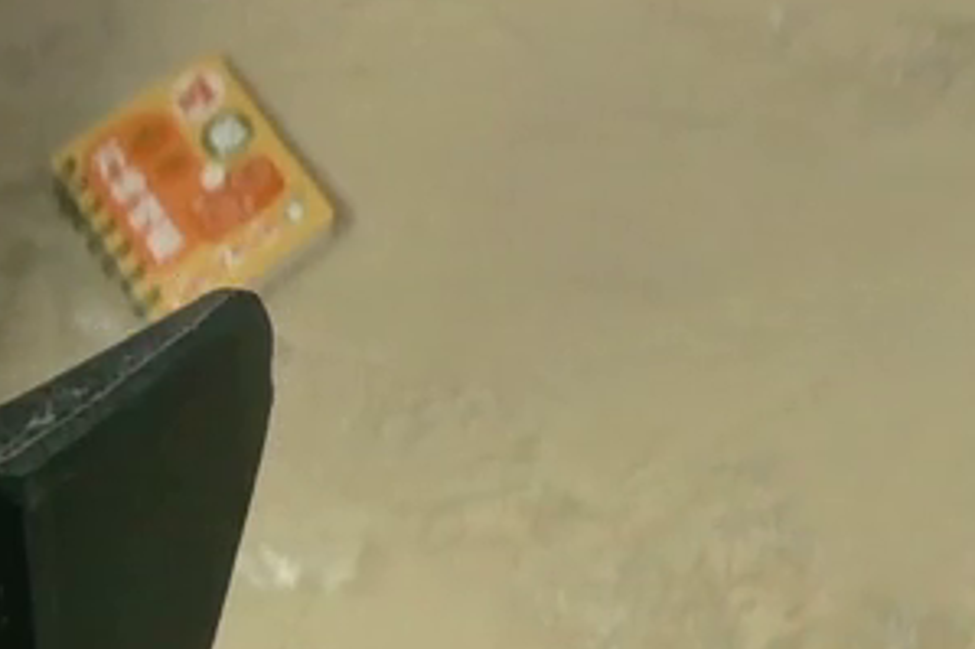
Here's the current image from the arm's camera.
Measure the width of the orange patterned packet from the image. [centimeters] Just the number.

8.3

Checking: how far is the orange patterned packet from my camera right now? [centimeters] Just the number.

56.0

